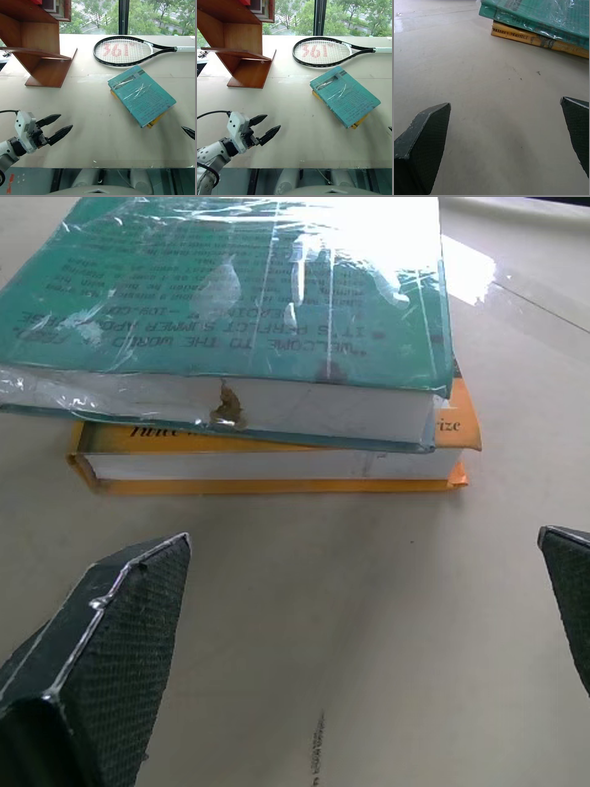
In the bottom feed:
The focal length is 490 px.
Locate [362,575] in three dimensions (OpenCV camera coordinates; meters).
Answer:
(0.023, 0.029, 0.165)

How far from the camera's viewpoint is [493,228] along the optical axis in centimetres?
31.2

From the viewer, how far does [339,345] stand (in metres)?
0.15

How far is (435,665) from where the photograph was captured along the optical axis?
146 mm

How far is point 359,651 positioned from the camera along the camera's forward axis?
5.87 inches

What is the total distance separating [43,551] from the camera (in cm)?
16.9

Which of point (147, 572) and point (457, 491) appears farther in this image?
point (457, 491)

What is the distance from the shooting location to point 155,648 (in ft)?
0.27

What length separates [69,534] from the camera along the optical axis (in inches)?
6.80

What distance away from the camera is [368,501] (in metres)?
0.18

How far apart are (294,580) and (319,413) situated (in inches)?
2.19

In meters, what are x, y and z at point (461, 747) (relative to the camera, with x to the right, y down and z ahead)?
(0.046, 0.071, 0.131)

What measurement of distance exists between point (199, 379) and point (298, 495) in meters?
0.06

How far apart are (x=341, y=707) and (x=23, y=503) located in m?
0.13

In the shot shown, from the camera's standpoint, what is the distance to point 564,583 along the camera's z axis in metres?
0.09

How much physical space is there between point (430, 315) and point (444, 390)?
1.26 inches

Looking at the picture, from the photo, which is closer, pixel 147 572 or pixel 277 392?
pixel 147 572

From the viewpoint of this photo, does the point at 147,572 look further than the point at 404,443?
No

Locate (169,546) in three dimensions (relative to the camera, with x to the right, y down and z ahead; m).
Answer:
(-0.023, 0.010, 0.090)

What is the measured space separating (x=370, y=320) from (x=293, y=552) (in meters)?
0.08

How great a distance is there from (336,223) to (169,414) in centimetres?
10.5
